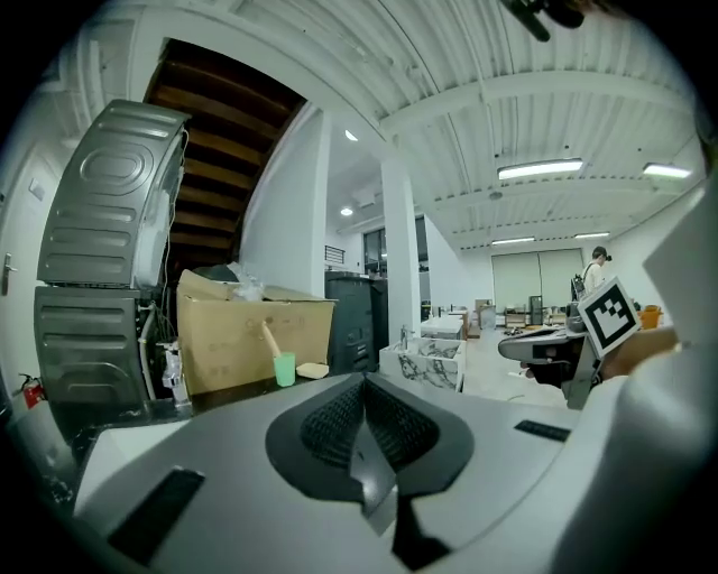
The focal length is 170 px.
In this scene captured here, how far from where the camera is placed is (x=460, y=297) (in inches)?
193.50

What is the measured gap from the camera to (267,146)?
1213mm

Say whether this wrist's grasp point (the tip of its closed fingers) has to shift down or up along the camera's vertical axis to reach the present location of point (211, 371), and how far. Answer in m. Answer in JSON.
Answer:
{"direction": "down", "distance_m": 0.183}

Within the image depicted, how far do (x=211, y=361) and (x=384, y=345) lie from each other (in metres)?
1.466

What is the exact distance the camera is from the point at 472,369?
2130 millimetres

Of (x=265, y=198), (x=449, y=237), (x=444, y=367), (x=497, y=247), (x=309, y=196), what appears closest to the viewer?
(x=444, y=367)

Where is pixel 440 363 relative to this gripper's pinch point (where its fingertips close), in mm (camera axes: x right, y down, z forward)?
(385, 321, 662)

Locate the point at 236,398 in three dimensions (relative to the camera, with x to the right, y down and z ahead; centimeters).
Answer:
(-33.9, 29.5, 34.9)

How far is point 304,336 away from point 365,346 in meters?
0.851

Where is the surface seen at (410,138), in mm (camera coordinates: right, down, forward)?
(550, -1739, 1531)

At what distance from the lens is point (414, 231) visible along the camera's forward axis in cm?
159.2

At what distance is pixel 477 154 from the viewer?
5.230 feet

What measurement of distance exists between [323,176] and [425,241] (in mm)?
5027

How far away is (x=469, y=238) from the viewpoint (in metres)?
3.976

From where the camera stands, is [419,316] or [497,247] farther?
[497,247]

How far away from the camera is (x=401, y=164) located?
1.569 metres

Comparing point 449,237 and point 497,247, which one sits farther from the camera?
point 497,247

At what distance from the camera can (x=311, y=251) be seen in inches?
36.46

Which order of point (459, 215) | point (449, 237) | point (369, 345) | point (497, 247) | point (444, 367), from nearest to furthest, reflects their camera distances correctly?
point (444, 367) < point (369, 345) < point (459, 215) < point (449, 237) < point (497, 247)

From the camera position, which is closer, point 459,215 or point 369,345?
point 369,345

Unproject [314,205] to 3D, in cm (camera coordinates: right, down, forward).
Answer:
(-28.8, -51.2, 95.4)

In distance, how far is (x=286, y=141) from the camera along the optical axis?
4.686 feet

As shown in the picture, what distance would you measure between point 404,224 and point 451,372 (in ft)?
4.179

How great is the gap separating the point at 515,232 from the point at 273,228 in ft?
16.969

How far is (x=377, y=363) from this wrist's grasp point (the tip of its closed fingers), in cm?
155.0

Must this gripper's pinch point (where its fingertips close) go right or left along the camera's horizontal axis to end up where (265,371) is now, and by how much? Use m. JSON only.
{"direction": "left", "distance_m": 0.331}

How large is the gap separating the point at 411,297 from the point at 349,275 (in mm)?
576
